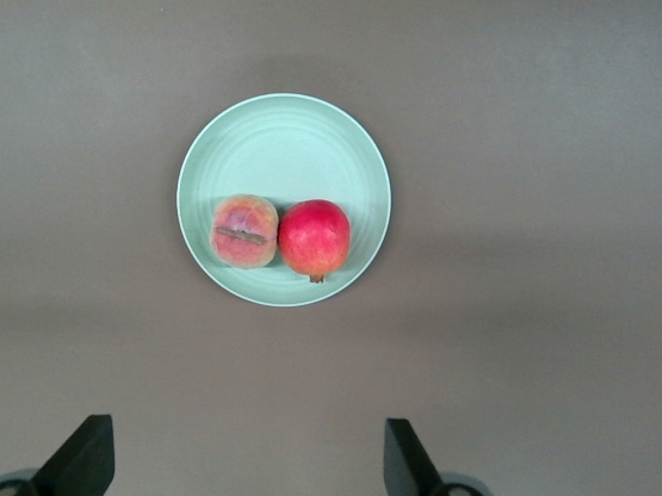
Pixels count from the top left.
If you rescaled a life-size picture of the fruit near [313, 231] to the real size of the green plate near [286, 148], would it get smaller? no
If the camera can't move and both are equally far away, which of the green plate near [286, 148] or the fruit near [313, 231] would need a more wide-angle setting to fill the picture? the green plate
